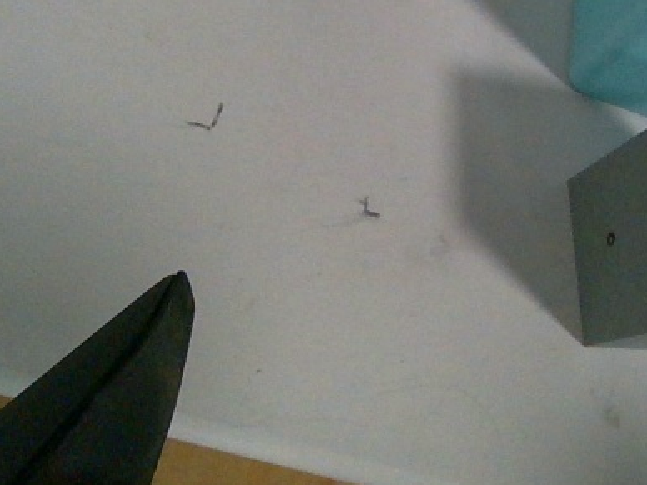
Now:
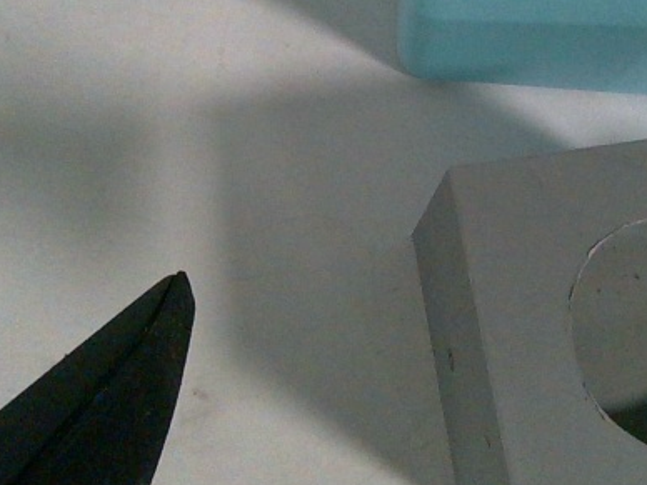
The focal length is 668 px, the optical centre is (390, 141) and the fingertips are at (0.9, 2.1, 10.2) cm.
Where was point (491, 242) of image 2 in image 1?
out of view
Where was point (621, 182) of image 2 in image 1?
out of view
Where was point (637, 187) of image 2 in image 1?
out of view
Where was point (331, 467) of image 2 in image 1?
[514, 299]
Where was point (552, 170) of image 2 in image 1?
out of view
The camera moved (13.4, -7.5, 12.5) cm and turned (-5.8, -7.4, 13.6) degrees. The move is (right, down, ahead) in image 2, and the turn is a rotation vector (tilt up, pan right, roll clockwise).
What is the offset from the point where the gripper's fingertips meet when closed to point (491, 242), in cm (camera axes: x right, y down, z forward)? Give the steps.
Same point in image 1: out of view, so can't triangulate
Depth by eye ≈ 14.6 cm
Right of the camera = (x - centre x) · depth / focal length = (491 - 390) · 14.6 / 668 = 2.2 cm
Down from the camera = (y - centre y) · depth / focal length = (242 - 141) · 14.6 / 668 = 2.2 cm
Offset = (right, down, depth) - fingertips = (2.2, 2.2, 14.6) - (0.9, 2.1, 10.2) = (1.3, 0.1, 4.4) cm
Would the fingertips close on that exact spot? no
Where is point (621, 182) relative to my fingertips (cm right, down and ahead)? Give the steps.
Same point in image 1: out of view, so can't triangulate
Depth by eye ≈ 15.3 cm
Right of the camera = (x - centre x) · depth / focal length = (621 - 390) · 15.3 / 668 = 5.3 cm
Down from the camera = (y - centre y) · depth / focal length = (182 - 141) · 15.3 / 668 = 0.9 cm
Offset = (right, down, depth) - fingertips = (5.3, 0.9, 15.3) - (0.9, 2.1, 10.2) = (4.4, -1.2, 5.1) cm
Would the fingertips close on that exact spot? no
